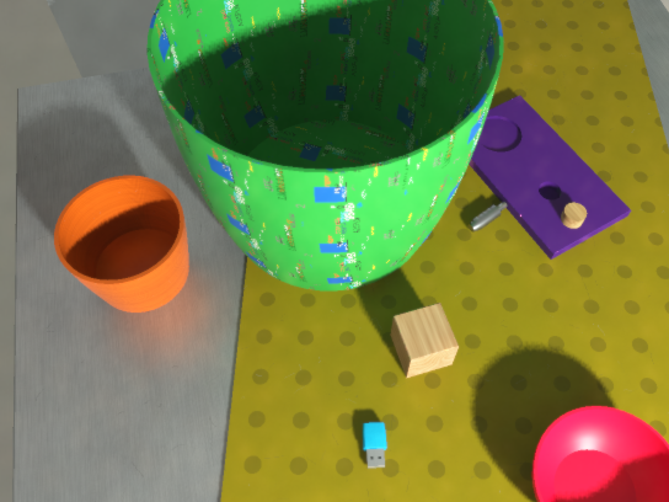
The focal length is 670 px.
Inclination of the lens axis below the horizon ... 60°
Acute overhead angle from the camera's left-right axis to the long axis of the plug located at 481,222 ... 37°
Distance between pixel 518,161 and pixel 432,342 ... 0.201 m
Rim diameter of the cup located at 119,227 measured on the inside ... 0.086 m
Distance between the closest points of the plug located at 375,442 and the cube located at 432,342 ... 0.039 m
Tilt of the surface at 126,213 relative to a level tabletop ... 81°
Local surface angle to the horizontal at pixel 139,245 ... 0°
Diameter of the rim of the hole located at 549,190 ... 0.019 m
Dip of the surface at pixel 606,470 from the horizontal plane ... 0°
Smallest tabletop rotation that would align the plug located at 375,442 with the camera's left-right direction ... 88°
